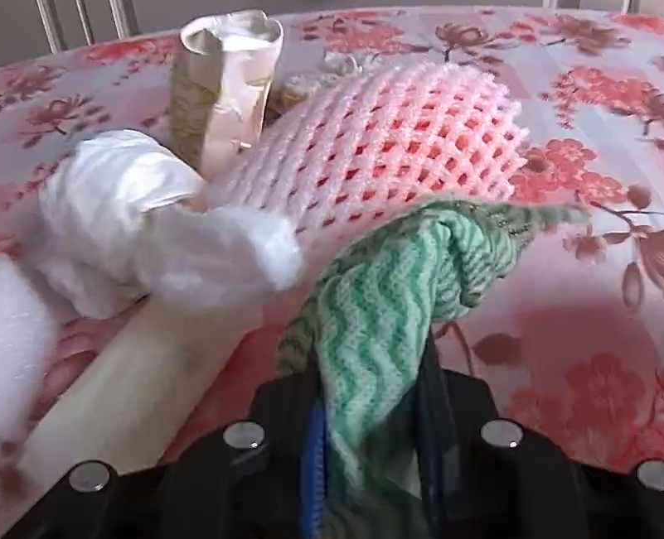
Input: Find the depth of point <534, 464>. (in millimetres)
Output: Roughly 71 mm
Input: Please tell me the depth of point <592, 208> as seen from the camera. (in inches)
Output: Roughly 9.1 in
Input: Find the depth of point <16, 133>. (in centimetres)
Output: Roughly 34.2 cm
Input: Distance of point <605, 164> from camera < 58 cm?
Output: Yep
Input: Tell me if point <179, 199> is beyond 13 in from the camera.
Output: Nope
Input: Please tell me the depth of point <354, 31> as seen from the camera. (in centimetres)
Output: Roughly 39.9 cm
